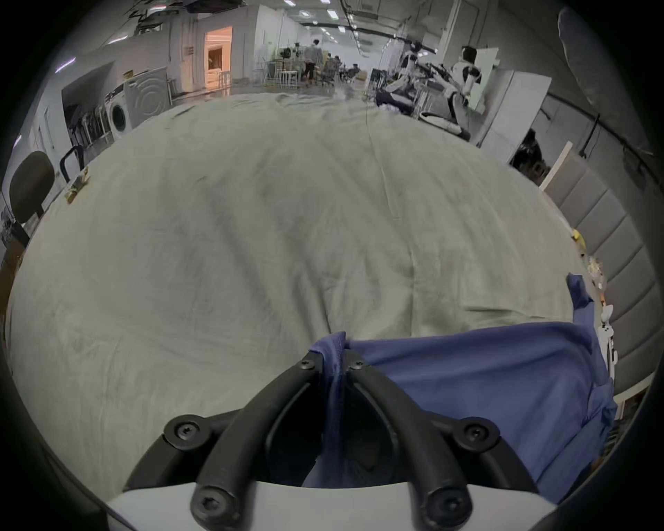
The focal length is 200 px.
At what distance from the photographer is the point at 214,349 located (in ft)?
0.292

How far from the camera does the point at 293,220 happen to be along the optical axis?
147 millimetres

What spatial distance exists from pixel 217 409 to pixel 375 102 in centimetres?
416.6

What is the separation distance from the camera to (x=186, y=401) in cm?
6.9

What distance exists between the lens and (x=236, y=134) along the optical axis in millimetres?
237

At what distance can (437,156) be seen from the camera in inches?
12.29

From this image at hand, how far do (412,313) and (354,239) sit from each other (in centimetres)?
6.7

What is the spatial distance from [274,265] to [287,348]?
0.174 ft

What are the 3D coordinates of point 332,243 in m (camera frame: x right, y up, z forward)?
(0.000, 0.016, 0.140)

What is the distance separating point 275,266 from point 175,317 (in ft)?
0.241

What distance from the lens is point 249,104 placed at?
0.377 metres

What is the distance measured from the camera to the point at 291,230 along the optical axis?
0.462 feet

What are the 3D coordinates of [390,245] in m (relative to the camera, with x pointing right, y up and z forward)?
(0.045, 0.016, 0.148)

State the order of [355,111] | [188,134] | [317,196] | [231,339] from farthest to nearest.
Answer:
[355,111], [188,134], [317,196], [231,339]

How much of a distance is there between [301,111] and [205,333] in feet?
1.514

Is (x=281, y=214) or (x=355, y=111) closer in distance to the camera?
(x=281, y=214)

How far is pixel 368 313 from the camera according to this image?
115mm

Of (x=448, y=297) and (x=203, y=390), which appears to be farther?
(x=448, y=297)

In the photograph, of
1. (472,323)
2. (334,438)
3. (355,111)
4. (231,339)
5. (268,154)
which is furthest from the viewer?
(355,111)

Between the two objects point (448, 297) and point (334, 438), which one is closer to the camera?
point (334, 438)

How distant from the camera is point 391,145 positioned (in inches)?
11.23

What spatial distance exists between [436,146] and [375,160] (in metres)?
0.266

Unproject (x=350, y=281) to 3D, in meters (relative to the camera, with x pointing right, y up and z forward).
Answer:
(0.012, -0.010, 0.125)
